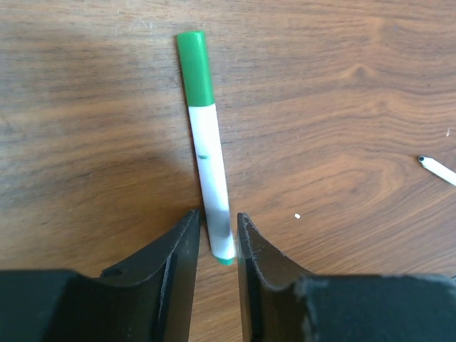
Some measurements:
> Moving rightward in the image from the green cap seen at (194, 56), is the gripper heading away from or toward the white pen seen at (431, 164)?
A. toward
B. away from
A
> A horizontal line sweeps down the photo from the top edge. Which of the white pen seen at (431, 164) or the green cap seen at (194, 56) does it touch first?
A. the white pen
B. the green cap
B
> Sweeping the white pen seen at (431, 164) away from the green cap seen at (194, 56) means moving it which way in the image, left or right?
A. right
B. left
A
